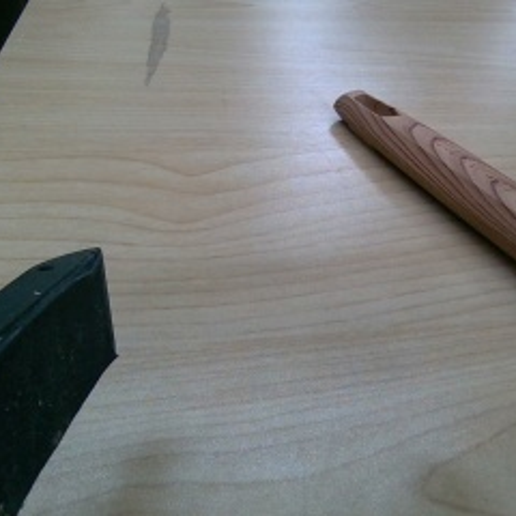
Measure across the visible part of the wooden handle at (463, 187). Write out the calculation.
Physical size ≈ 1.9 cm
Opposite edges: (450, 207), (483, 161)
Size in the image = √((483 − 450)² + (207 − 161)²) = 57 px
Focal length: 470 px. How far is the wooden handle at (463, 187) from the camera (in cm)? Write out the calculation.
Distance = focal length × physical size ÷ size in the image = 470 × 1.9 ÷ 57 = 15.7 cm
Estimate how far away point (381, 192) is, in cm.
17.7
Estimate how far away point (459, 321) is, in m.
0.141
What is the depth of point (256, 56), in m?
0.239
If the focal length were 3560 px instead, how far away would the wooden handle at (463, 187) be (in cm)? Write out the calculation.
Distance = focal length × physical size ÷ size in the image = 3560 × 1.9 ÷ 57 = 118.7 cm
